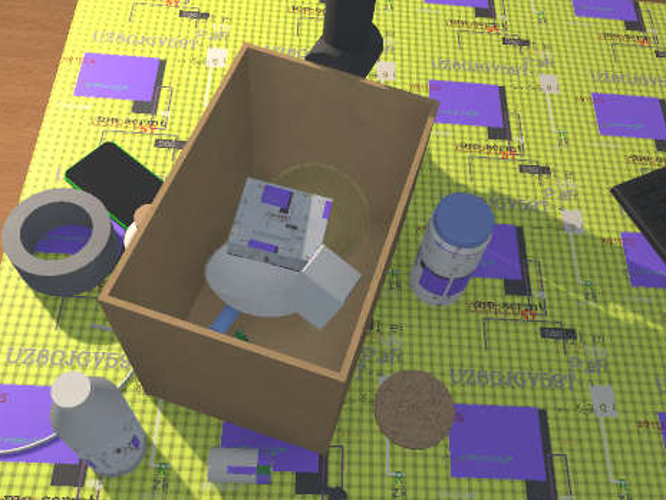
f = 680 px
camera-nearest of the jar at pixel (451, 249) and the block at pixel (322, 288):
The block
the coaster at pixel (414, 410) camera depth:
0.721 m
depth of the surface at (293, 28):
1.010 m
